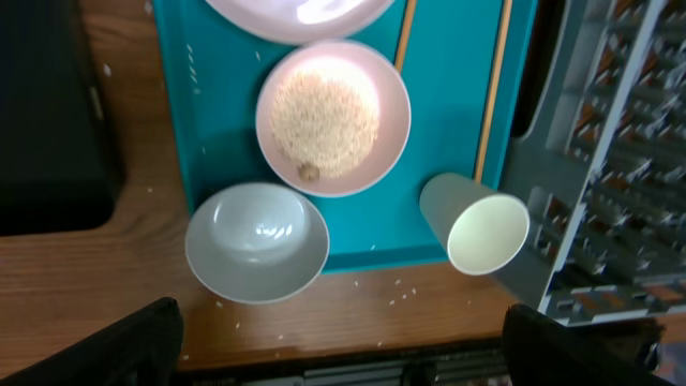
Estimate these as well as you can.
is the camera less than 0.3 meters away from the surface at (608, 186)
no

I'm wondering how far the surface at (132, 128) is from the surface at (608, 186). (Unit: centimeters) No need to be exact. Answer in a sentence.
Measured point to point, the surface at (608, 186) and the surface at (132, 128) are 48 centimeters apart.

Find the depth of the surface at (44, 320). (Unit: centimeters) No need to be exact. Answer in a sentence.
From where the picture was taken, the surface at (44, 320) is about 34 centimeters away.

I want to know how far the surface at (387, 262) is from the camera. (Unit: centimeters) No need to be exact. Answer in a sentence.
The surface at (387, 262) appears at a camera distance of 37 centimeters.

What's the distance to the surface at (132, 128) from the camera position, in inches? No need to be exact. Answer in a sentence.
Along the camera's viewing axis, the surface at (132, 128) is 11 inches out.

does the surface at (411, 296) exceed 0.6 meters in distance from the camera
no

